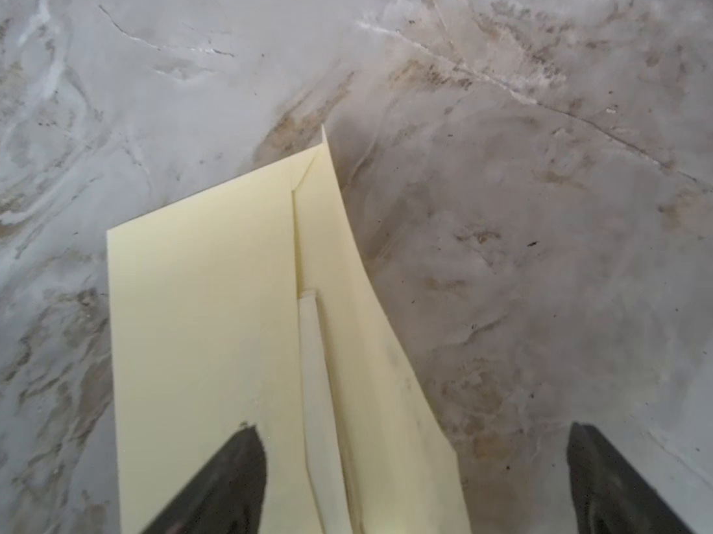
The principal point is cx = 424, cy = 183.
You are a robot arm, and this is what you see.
Q1. Give the vector from the gripper fingertips to the paler strip in m, in the camera frame with x right, y down, z forward.
A1. [-0.033, 0.009, 0.059]

Q2. Determine where the envelope lies with respect to the gripper's fingertips, reporting x, y, z in m with camera axes x right, y down, z forward.
A2. [-0.081, -0.004, 0.077]

